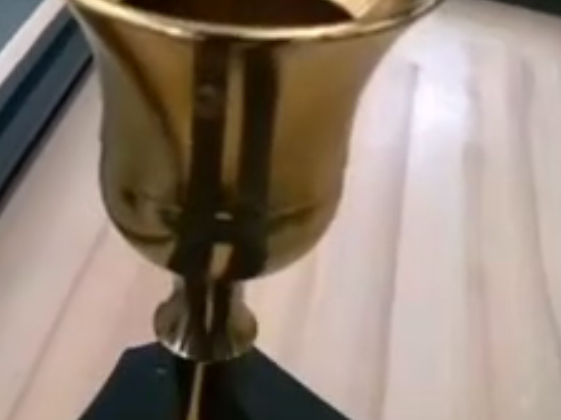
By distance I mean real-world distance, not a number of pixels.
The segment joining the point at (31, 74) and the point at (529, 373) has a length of 8.0 in.
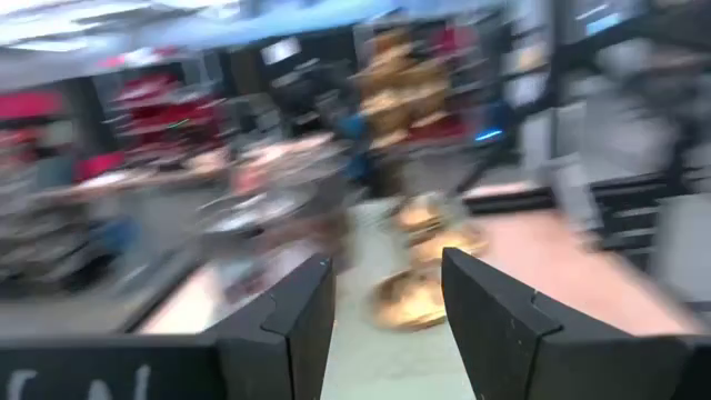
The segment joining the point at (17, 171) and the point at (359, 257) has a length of 118.2 in.
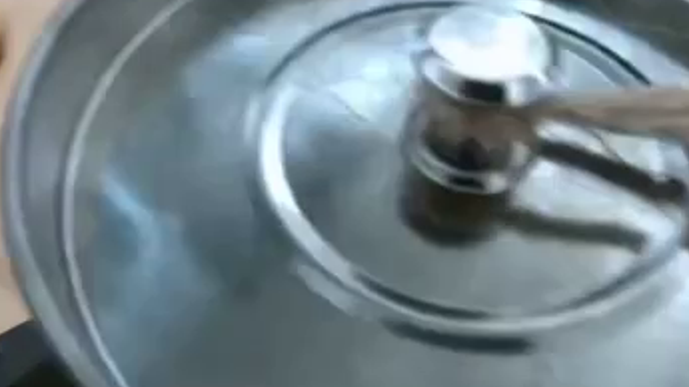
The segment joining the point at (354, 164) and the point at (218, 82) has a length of 1.1 in.
